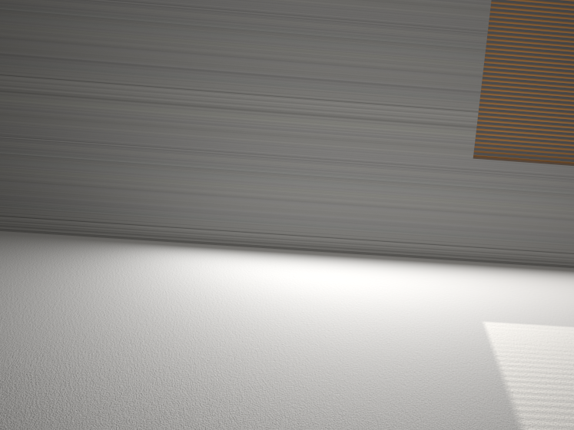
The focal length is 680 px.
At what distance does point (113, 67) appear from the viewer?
3996 mm

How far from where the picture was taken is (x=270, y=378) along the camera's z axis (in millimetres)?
2577

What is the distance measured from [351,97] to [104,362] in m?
2.33

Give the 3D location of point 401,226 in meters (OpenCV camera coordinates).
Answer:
(0.73, 0.07, 4.41)

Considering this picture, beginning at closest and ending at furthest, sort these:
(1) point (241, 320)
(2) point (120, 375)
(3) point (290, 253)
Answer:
(2) point (120, 375) < (1) point (241, 320) < (3) point (290, 253)

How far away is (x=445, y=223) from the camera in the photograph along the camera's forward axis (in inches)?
175

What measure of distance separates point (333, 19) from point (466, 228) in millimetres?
1580

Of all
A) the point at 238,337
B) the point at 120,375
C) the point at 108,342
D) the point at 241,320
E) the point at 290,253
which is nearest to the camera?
the point at 120,375

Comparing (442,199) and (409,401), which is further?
(442,199)

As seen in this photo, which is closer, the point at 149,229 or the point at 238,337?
the point at 238,337

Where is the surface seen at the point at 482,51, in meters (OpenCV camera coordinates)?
(1.21, -1.02, 4.22)

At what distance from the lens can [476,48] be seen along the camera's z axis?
13.8ft

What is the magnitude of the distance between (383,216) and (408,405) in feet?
6.60

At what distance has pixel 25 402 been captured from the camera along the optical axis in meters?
2.22

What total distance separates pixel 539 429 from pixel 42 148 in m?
3.06

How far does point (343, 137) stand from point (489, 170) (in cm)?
95

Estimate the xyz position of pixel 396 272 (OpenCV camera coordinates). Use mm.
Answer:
(640, 333, 4085)

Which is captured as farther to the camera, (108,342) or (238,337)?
(238,337)

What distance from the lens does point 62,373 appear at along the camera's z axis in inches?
95.9

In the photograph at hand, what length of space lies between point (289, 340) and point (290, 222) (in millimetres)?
1467

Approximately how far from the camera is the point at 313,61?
4.12m

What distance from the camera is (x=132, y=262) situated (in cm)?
377

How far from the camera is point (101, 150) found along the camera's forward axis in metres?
4.10
